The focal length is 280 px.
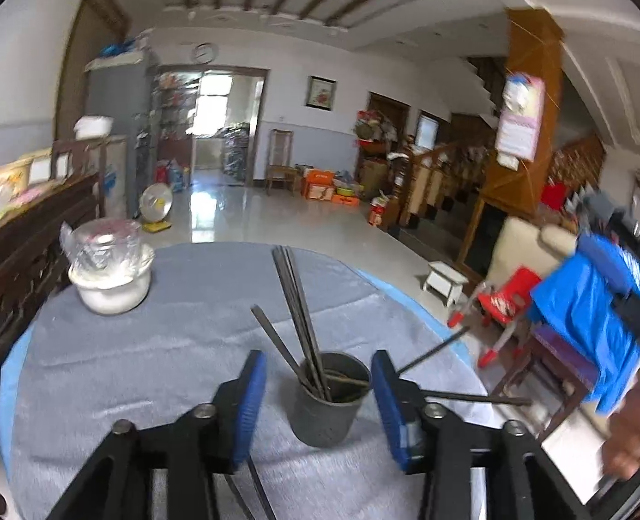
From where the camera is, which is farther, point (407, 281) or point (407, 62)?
point (407, 62)

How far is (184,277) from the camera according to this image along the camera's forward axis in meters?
0.590

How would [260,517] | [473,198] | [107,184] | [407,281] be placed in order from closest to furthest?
[260,517] → [107,184] → [407,281] → [473,198]

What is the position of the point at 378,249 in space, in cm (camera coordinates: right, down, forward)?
(58.1, -11.2, 279.7)

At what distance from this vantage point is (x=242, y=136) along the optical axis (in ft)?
14.010

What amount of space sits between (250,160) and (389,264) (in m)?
3.058

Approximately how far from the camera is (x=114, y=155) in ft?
5.534

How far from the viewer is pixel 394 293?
2.240 feet

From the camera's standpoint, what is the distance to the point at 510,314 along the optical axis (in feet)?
4.509

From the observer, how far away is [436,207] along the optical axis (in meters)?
3.382

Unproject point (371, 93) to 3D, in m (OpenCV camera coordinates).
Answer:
(0.945, -3.056, 4.492)

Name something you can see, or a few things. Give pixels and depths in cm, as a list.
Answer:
- round table (131, 383): 30.6 cm
- grey metal cup (330, 407): 24.9 cm
- plastic-wrapped jar (109, 268): 38.4 cm

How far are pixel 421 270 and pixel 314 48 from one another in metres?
3.991

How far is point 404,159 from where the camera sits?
10.040 feet

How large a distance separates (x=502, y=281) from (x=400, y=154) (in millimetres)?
1907

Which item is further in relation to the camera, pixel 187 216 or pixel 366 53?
pixel 366 53

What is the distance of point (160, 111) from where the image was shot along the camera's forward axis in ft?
10.727

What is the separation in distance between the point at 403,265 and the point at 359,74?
3.775 m
